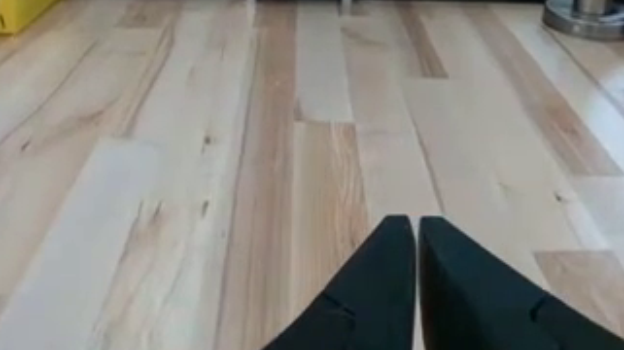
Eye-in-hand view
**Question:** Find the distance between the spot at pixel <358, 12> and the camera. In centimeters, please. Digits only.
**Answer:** 66.5

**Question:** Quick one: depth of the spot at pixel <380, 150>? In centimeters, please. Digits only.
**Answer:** 42.8

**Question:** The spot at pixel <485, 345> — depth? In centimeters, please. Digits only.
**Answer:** 6.8

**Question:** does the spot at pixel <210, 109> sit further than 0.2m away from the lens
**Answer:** yes

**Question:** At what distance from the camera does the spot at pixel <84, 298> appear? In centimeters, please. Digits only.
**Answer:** 31.2

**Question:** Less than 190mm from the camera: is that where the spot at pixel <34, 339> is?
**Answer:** no

